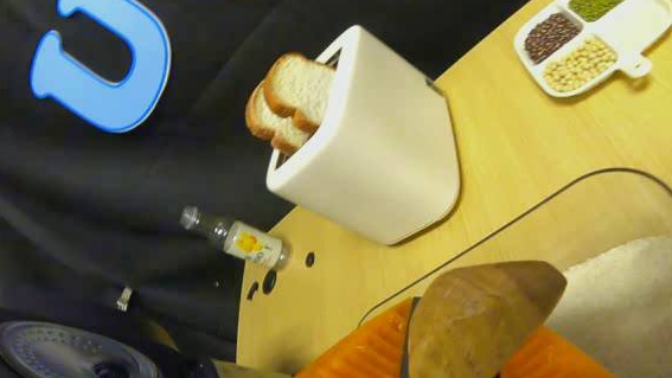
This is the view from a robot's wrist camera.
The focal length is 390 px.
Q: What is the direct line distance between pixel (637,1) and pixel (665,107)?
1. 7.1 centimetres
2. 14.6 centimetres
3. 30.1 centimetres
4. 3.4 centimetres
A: 2
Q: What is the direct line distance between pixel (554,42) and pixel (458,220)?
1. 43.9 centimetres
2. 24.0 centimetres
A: 2
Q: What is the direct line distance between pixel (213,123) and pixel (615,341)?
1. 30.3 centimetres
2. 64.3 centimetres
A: 2
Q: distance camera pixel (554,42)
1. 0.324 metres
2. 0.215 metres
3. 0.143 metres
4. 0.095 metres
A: 1
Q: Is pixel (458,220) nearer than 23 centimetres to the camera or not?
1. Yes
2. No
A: 2
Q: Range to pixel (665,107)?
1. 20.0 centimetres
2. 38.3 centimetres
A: 1
